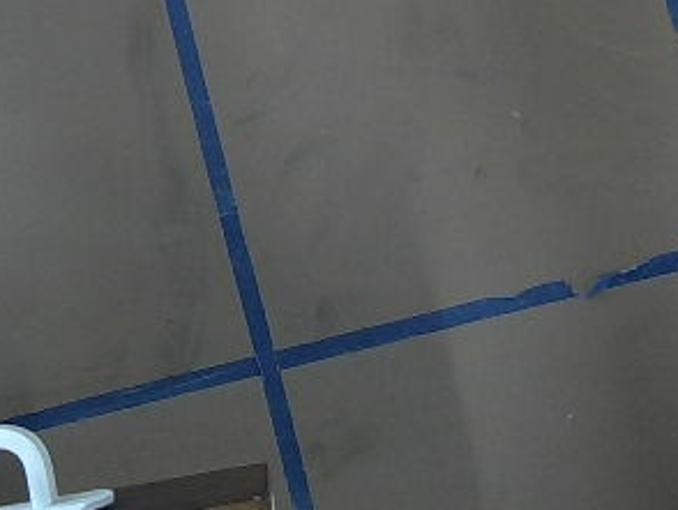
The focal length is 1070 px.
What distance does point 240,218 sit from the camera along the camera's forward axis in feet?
1.753

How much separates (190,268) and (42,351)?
8.6cm

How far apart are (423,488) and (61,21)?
0.974 feet

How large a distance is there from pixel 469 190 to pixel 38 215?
0.217 meters

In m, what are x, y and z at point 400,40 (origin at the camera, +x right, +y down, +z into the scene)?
(0.030, -0.107, 0.539)

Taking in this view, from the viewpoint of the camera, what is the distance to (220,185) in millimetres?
533

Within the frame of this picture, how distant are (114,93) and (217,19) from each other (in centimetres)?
6.4

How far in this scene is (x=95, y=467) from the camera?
53.0cm

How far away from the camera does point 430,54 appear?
1.772ft

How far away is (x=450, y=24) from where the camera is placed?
541 millimetres

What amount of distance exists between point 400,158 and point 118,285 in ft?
0.509

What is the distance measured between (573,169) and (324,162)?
124 mm

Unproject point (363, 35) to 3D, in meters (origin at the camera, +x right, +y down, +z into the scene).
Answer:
(0.012, -0.110, 0.538)

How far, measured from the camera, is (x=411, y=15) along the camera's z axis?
53.9cm

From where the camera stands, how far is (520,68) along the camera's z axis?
21.40 inches

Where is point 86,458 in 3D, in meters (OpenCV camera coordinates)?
(-0.127, 0.103, 0.530)

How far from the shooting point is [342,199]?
0.538 metres

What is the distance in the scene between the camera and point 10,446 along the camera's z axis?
0.370 m
